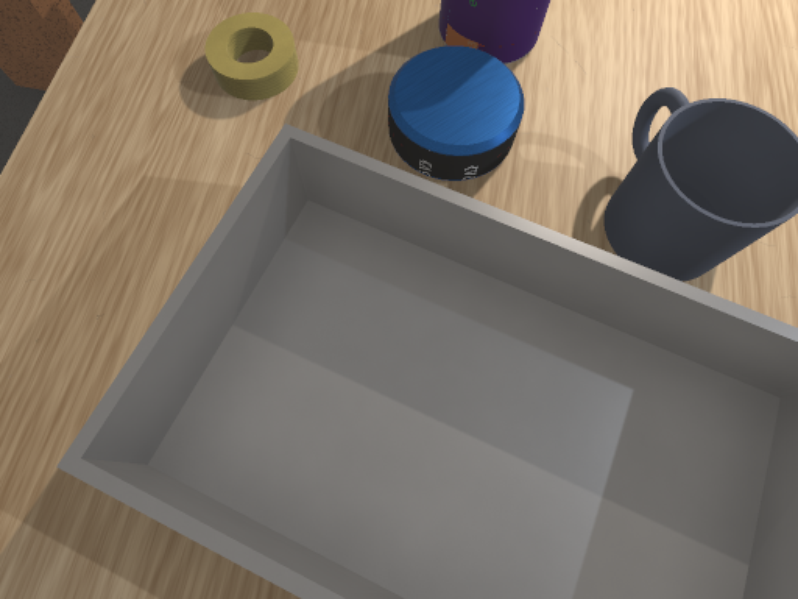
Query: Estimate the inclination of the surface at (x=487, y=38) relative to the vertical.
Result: approximately 0 degrees
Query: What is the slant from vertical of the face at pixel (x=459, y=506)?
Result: approximately 90 degrees
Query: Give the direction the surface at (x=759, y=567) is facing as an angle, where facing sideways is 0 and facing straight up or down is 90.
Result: approximately 0 degrees
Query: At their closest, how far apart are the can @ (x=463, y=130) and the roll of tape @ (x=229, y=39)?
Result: approximately 7.5 cm
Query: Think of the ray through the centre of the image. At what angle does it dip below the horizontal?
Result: approximately 70 degrees
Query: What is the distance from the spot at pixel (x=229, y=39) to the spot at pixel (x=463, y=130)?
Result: approximately 17.8 cm
